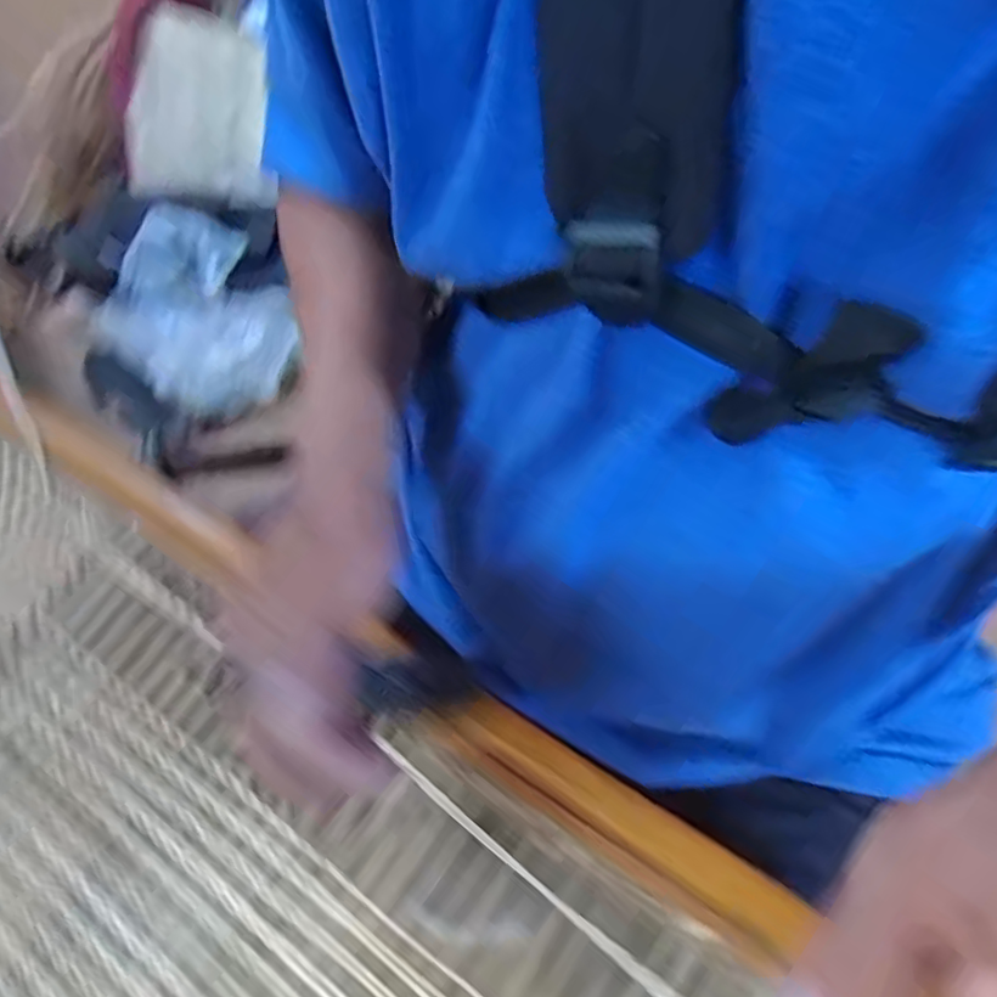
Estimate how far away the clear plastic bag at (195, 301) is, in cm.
64.5
